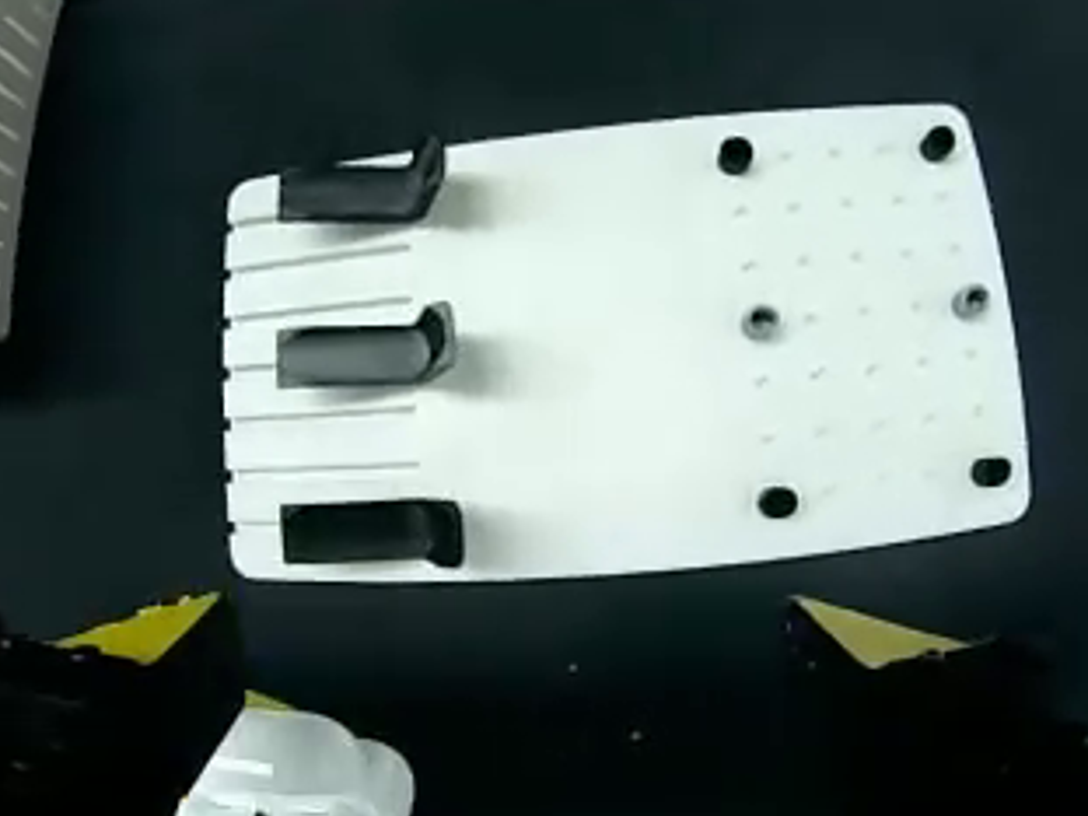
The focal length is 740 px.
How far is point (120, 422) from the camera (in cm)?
29.2
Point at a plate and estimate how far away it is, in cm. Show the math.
Position in the image: (603, 232)
Opposite edges: (594, 126), (636, 573)
Span in the image = sqrt((636 - 594)**2 + (573 - 126)**2) = 449 px
Physical span ~ 16.0 cm
Depth = focal length * physical span / span in the image = 740 * 16.0 / 449 = 26.4 cm
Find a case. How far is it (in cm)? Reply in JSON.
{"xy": [295, 796], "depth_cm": 11.5}
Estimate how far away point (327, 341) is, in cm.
24.2
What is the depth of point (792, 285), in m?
0.242
